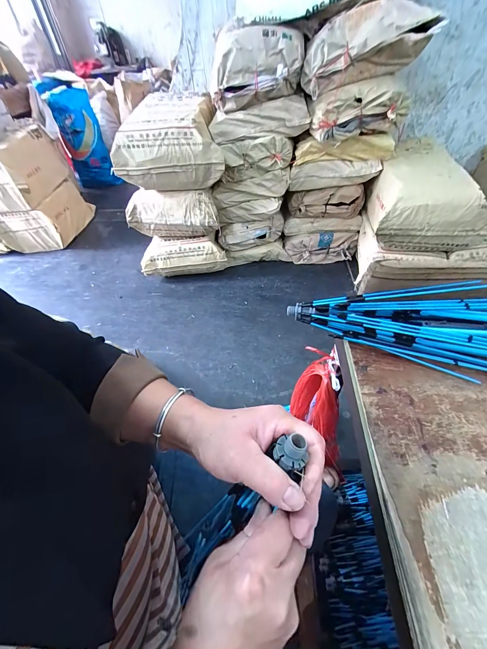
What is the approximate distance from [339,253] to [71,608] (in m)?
1.898

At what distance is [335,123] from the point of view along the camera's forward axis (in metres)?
1.238

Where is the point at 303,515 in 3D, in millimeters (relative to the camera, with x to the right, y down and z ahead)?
(40, 129, 185)

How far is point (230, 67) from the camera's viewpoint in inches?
45.66

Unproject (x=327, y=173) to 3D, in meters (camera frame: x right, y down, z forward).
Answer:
(0.456, -0.815, 1.487)

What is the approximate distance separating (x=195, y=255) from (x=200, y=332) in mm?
523

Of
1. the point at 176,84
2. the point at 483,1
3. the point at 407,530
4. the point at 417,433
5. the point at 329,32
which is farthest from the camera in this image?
the point at 176,84

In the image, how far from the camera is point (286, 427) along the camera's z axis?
0.671ft

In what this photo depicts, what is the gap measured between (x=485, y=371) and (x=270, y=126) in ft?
4.822

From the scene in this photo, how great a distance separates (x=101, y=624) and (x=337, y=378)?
37.4 centimetres

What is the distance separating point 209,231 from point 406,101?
1091 mm

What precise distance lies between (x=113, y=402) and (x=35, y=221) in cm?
273.9

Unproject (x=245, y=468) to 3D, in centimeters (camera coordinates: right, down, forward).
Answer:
(0.1, 9.9, 18.8)

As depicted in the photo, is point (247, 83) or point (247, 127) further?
point (247, 127)

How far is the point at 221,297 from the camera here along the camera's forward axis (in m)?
1.663

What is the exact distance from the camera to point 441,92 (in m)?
1.476

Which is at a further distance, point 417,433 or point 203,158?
point 203,158

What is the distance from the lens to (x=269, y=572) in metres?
0.169

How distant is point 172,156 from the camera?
4.416 feet

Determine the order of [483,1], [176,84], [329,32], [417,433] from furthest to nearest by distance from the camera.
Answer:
[176,84] → [483,1] → [329,32] → [417,433]

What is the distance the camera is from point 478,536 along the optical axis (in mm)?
225

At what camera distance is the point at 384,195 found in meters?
1.415

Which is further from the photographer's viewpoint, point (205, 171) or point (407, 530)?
point (205, 171)
